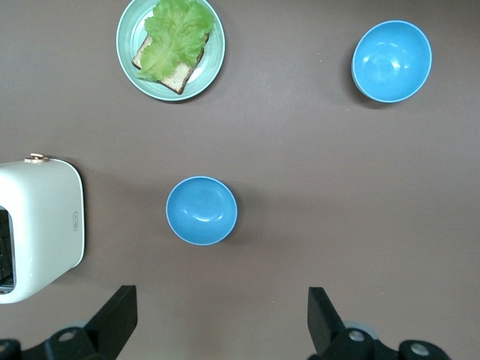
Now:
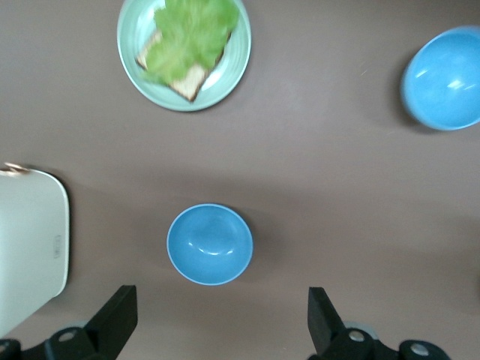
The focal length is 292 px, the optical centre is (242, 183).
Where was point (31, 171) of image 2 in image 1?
[51, 160]
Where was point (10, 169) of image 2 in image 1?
[34, 157]
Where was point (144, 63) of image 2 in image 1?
[139, 64]
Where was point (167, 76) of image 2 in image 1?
[158, 73]
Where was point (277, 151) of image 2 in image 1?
[254, 130]
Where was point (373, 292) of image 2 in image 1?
[344, 246]
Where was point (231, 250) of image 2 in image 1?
[220, 217]
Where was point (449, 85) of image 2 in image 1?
[390, 67]
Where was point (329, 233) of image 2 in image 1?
[302, 198]
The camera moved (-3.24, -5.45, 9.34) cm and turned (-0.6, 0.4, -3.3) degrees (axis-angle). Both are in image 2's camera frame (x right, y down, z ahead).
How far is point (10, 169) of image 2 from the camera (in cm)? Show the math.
Match in image 1: (34, 157)
Lens distortion: small
With the camera's turn undone = (34, 157) rotated by (0.6, -0.4, 3.3) degrees = (33, 142)
Shift in y = 142 - 169 = -27 px
Pixels from centre = 142 - 183 = -41 px
Depth = (focal length · move down - pixels from centre · move ahead) / shift = (292 · (-5.45) - (-41) · 9.34) / (-27) = (-1591.4 - (-382.94)) / (-27) = -1208.46 / (-27) = 44.8 cm
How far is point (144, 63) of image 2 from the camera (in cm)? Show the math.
Match in image 1: (139, 64)
Lens distortion: small
With the camera's turn undone = (139, 64) rotated by (0.6, -0.4, 3.3) degrees = (143, 54)
Shift in y = 54 - 63 = -9 px, too small to triangulate
Depth ≈ 43.3 cm
